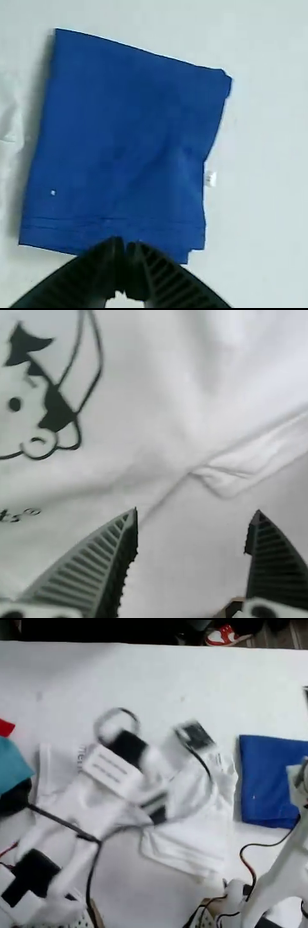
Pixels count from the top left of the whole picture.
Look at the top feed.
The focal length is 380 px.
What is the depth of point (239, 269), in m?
0.336
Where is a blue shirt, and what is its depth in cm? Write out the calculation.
Position in the image: (123, 141)
Edge pixels: (38, 136), (204, 167)
Size in the image = √((204 − 38)² + (167 − 136)²) = 169 px
True size ≈ 13.0 cm
Depth = focal length × true size / size in the image = 380 × 13.0 / 169 = 29.2 cm
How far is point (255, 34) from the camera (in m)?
0.354
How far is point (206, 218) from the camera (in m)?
0.330
